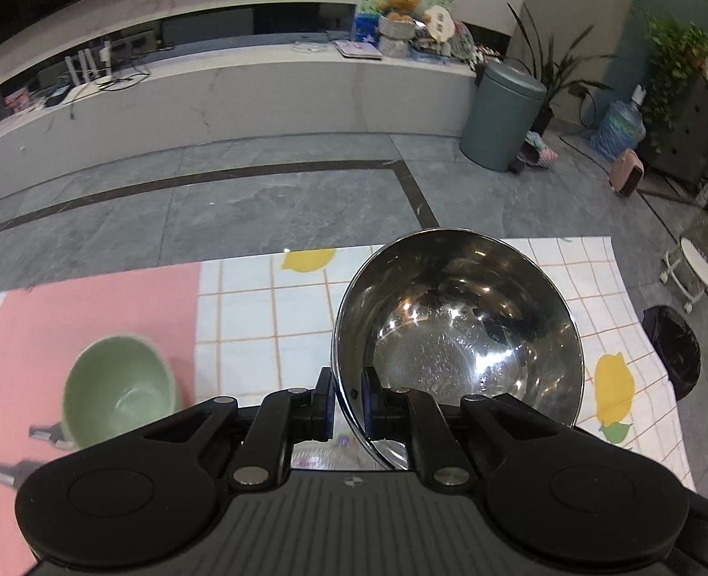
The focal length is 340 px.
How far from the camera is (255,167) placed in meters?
1.081

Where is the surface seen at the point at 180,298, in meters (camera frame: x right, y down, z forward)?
(-0.162, 0.009, 0.293)

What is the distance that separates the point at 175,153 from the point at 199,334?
1.135 metres

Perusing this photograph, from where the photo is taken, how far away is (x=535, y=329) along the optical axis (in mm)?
182

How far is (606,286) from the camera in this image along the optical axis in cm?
37.4

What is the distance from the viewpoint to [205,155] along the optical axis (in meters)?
1.106

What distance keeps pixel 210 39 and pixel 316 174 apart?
2.670 feet

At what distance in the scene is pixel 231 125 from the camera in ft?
3.737

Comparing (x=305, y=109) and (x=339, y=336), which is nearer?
(x=339, y=336)

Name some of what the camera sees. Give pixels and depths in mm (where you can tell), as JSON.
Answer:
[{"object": "green bowl", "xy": [117, 392], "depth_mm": 216}, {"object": "clear patterned plate", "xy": [316, 452]}, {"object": "steel bowl", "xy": [465, 336], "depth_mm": 197}, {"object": "grey bin", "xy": [502, 117], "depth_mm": 1078}, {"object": "lemon-print tablecloth", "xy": [269, 319], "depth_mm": 292}, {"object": "long white counter", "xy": [258, 94], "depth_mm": 1067}]

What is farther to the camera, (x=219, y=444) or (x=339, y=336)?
(x=339, y=336)

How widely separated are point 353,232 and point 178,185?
611mm

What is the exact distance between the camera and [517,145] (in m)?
1.171

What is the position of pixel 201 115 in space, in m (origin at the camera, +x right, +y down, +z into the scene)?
(-0.562, -0.639, 1.070)

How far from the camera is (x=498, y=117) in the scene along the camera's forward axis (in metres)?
1.086

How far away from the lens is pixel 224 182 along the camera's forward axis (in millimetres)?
1023

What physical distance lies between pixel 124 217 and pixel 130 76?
58.2 cm

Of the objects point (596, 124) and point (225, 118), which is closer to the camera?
point (225, 118)
